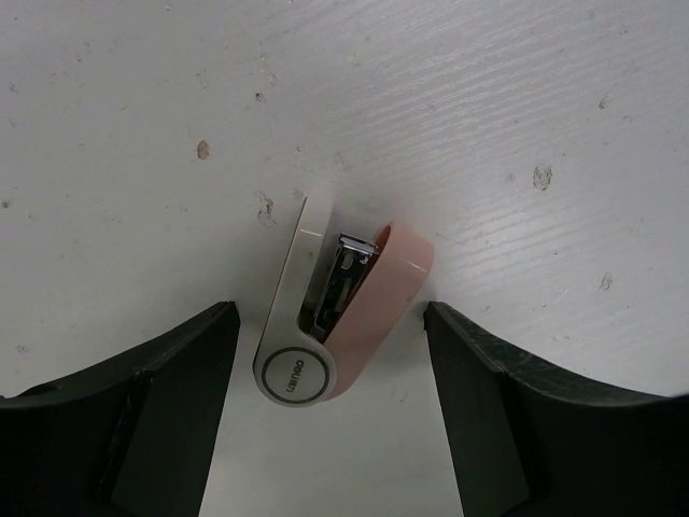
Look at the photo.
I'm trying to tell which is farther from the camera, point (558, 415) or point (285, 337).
Point (285, 337).
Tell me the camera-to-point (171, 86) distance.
125 mm.
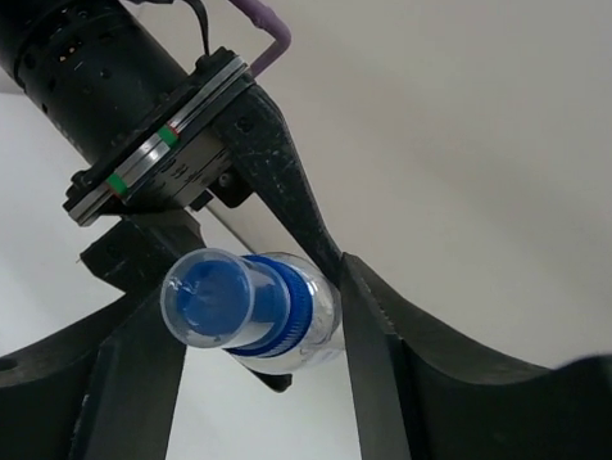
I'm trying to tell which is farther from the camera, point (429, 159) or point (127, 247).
Point (429, 159).
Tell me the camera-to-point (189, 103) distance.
167 mm.
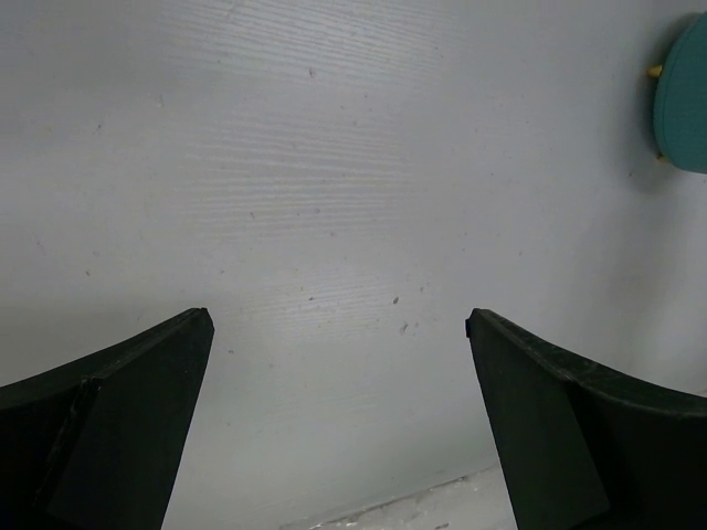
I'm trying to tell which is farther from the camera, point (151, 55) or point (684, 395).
Point (151, 55).
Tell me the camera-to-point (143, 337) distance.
114 mm.
